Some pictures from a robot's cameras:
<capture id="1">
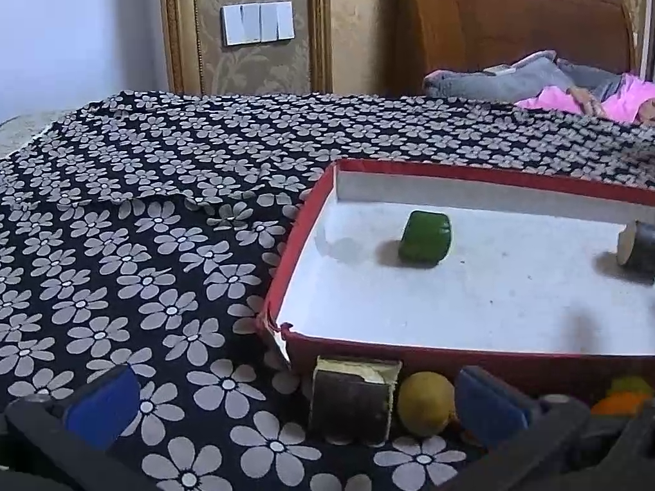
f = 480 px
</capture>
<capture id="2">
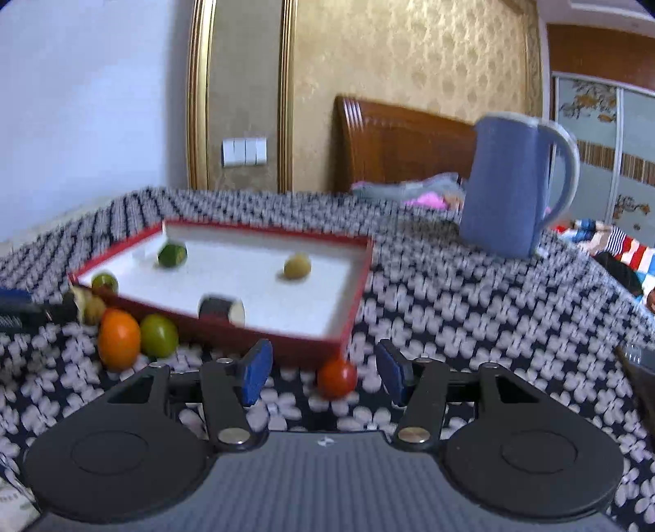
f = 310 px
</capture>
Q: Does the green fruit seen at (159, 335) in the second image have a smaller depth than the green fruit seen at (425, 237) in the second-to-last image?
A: Yes.
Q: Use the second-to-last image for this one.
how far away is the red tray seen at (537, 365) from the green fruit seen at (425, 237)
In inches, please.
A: 4.8 inches.
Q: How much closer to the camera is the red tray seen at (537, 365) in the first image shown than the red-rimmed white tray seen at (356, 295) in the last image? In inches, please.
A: 2.4 inches.
